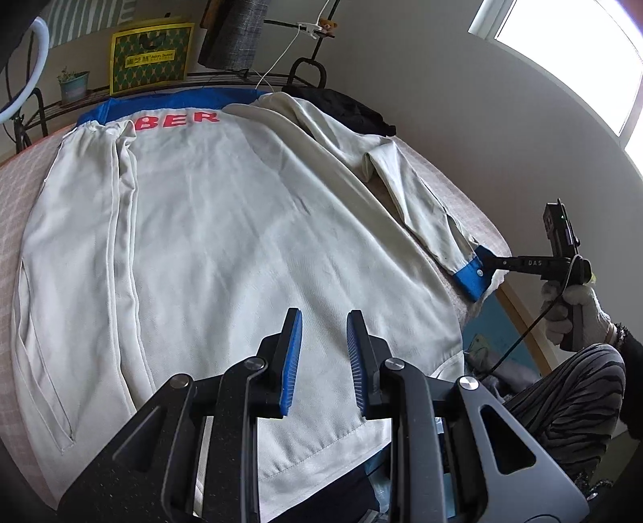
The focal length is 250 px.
Measured point to point, the surface at x=445, y=217 and the surface at x=355, y=316 are 30 cm apart.
Along the camera's viewing axis, the surface at x=134, y=360 is 12 cm out.
Out of the surface at x=437, y=264 and the surface at x=397, y=172, the one further from the camera is the surface at x=397, y=172.
